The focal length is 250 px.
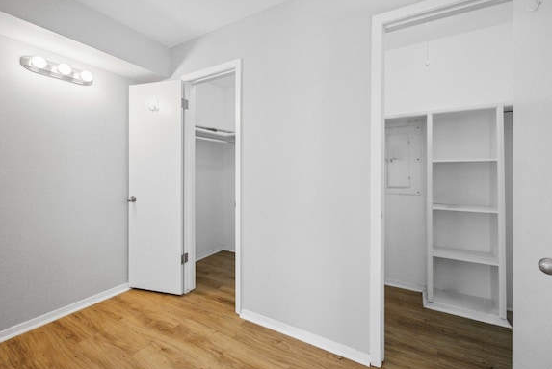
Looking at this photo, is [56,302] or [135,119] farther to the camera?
[135,119]

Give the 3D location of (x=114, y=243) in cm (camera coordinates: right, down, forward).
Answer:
(-167, 60, 251)

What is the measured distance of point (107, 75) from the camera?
2.38 metres

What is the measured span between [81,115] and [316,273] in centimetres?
246

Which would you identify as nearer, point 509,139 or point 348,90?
point 348,90

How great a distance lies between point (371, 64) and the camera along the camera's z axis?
5.12 feet

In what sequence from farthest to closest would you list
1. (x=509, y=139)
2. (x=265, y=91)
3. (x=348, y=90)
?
(x=509, y=139), (x=265, y=91), (x=348, y=90)

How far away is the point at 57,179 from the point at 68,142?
0.34m

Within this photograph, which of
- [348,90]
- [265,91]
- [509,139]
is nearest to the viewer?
[348,90]

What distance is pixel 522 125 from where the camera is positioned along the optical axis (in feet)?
3.15

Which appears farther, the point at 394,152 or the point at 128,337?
the point at 394,152

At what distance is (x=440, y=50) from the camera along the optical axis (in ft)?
8.22

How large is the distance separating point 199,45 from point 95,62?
3.14 ft

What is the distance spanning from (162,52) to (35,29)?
3.42ft

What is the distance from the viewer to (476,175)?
2.43 metres

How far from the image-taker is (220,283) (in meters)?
2.79

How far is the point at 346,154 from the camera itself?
1.67 meters

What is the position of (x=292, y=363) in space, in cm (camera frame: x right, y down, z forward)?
(10, 114, 161)

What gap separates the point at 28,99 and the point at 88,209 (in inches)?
39.6

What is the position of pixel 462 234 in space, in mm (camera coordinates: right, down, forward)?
(1816, 483, 2485)

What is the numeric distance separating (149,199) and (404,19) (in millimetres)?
2598

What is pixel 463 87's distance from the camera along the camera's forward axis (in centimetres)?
241

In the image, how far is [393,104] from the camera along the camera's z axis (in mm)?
2758
